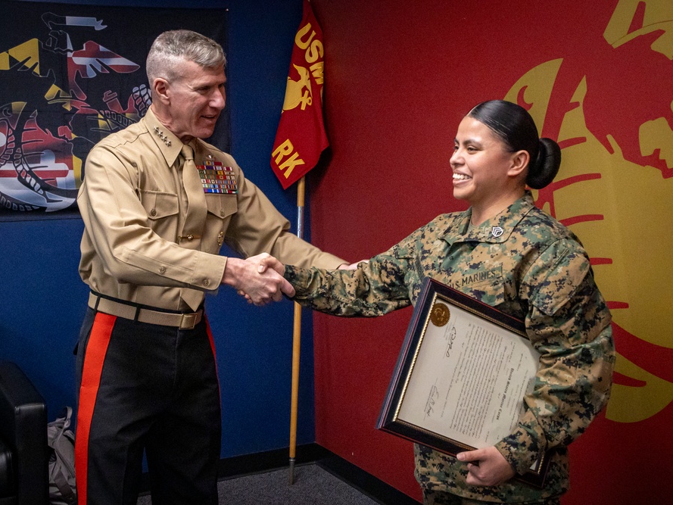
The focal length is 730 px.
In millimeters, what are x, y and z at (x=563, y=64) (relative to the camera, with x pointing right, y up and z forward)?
(732, 605, 2347)

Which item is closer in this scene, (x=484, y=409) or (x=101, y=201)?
(x=484, y=409)

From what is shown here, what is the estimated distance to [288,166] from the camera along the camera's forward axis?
374 cm

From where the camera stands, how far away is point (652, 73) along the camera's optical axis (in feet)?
6.75

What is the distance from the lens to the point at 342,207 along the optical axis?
3680 millimetres

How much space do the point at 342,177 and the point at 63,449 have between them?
182 centimetres

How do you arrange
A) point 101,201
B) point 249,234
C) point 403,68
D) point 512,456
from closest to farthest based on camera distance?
point 512,456 < point 101,201 < point 249,234 < point 403,68

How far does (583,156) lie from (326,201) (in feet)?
5.72

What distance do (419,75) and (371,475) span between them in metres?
1.88

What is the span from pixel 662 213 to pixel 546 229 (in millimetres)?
611

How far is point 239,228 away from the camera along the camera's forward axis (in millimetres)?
2525

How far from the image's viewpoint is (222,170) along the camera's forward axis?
2.40 metres

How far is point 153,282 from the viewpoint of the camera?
1996 mm

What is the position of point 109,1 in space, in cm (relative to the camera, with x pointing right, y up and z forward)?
(-109, 121, 348)

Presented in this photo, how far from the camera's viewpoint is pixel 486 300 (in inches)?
64.6

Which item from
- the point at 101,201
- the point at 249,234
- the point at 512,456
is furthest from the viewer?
the point at 249,234

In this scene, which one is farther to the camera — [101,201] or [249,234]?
[249,234]

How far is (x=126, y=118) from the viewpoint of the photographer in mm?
3554

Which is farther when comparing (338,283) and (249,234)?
(249,234)

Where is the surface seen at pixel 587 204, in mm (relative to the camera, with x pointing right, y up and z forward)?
(786, 152, 2279)

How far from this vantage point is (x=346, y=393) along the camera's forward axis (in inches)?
146

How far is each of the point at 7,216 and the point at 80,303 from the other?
523 mm

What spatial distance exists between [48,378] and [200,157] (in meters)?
1.68
